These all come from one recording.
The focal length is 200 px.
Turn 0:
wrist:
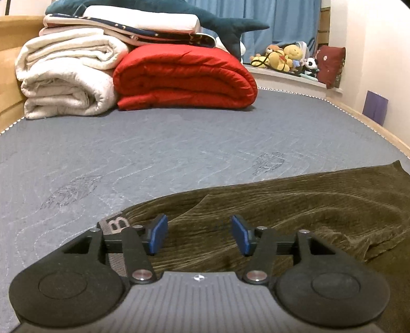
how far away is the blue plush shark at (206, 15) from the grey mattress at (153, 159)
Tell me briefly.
Close to 83.5cm.
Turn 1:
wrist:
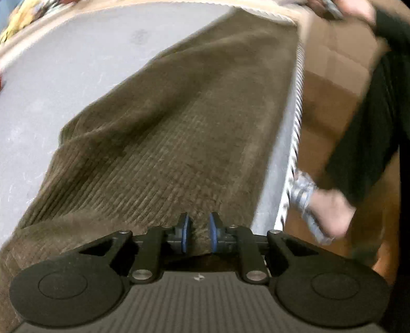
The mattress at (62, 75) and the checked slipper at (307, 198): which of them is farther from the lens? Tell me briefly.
The checked slipper is farther.
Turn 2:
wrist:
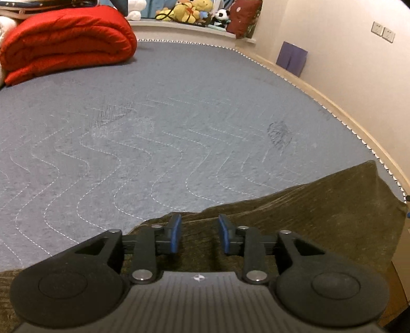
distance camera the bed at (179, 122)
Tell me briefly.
44.0cm or so.
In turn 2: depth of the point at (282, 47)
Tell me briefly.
The camera is 132.5cm from the point at (282, 47).
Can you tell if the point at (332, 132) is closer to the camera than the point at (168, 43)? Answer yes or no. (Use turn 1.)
No.
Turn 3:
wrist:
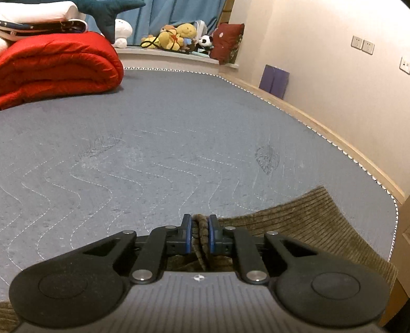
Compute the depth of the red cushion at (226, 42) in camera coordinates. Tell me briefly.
Somewhere near 148.6cm.
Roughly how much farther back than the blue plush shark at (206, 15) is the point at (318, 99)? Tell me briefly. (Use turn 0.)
Looks like 67.1cm.
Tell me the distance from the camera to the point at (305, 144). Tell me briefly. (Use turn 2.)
Roughly 51.3cm from the viewpoint.
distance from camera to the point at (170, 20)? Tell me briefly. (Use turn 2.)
Depth: 132.7cm.
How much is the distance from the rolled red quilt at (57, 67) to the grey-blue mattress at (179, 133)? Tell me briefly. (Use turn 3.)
Approximately 58.9cm.
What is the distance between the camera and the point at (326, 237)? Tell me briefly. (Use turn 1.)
54.5cm, roughly.
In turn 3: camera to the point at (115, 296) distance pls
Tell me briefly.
That's 4.7cm.
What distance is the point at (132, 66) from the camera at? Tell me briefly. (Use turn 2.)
Roughly 68.9cm from the viewpoint.
